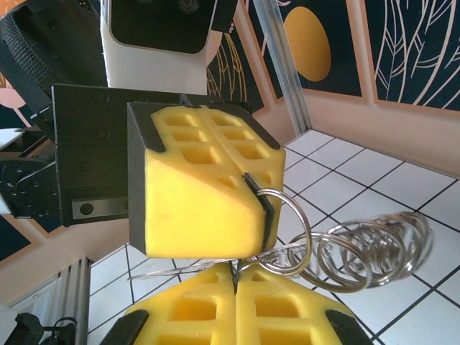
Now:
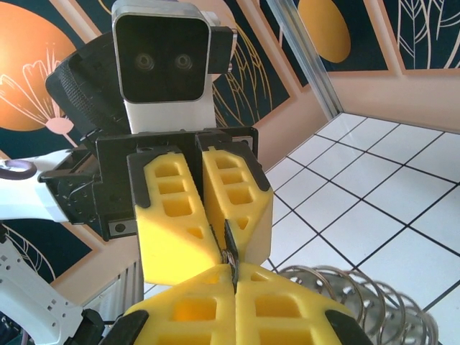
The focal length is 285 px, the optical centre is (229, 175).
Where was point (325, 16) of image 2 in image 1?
[310, 35]
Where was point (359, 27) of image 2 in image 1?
[341, 52]
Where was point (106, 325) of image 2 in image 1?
[44, 332]
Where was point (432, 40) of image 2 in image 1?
[407, 77]
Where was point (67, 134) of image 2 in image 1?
[19, 109]
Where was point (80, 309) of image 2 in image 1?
[13, 313]
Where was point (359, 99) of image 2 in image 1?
[328, 119]
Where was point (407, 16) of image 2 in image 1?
[389, 52]
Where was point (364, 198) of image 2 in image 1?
[331, 215]
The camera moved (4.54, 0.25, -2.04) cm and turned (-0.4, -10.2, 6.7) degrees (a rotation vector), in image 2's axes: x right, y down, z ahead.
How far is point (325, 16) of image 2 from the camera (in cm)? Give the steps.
Match in image 1: (310, 35)
Lens distortion: small
With the camera's turn undone = (310, 35) rotated by (0.4, 10.2, -6.7) degrees = (350, 11)
Disparity in x = 350 - 325 = 25 px
Pixels from centre = 350 - 229 = 121 px
Depth = (focal length * move right - pixels from centre * move ahead) / disparity = (285 * 4.54 - 121 * (-2.04)) / 25 = (1293.9 - (-246.84)) / 25 = 1540.74 / 25 = 61.6 cm
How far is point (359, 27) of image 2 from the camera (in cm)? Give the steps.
Match in image 1: (341, 52)
Lens distortion: small
With the camera's turn undone = (341, 52) rotated by (0.4, 10.2, -6.7) degrees = (388, 22)
Disparity in x = 388 - 359 = 29 px
Pixels from centre = 388 - 229 = 159 px
Depth = (focal length * move right - pixels from centre * move ahead) / disparity = (285 * 4.54 - 159 * (-2.04)) / 29 = (1293.9 - (-324.36)) / 29 = 1618.26 / 29 = 55.8 cm
